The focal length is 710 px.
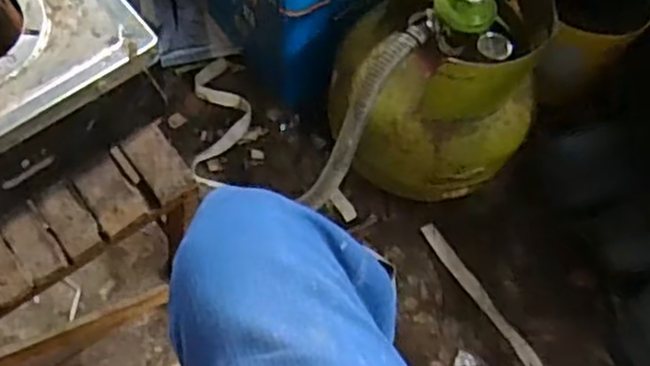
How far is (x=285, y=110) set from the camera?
1.04m

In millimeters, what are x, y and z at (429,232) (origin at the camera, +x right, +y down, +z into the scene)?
(140, 68, 979)

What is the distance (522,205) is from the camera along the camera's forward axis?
97.4 centimetres

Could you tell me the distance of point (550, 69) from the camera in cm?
94.6

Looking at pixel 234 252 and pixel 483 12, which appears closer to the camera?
pixel 234 252

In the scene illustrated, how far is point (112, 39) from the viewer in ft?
1.58

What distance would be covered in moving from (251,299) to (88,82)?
7.69 inches

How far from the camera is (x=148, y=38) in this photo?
0.48m

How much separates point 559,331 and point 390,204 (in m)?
0.27

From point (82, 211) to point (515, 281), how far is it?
2.041 ft

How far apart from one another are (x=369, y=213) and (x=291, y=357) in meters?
0.61

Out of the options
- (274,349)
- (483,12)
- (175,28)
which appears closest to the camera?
(274,349)

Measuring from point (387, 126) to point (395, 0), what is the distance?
14.5 cm

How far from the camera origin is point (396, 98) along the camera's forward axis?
818 millimetres

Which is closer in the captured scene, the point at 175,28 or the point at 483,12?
the point at 483,12

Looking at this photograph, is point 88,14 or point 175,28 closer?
point 88,14

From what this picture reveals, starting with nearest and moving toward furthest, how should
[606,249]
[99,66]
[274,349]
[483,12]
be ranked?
[274,349]
[99,66]
[483,12]
[606,249]

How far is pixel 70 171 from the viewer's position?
536 mm

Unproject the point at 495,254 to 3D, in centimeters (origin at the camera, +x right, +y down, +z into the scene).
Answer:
(22.9, 9.9, 98.2)

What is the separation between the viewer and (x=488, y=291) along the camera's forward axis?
0.98 metres

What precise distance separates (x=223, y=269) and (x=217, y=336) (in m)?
0.04

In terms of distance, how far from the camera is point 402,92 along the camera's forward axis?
81.9cm

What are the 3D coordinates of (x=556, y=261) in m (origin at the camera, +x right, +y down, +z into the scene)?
(0.300, 0.104, 0.951)
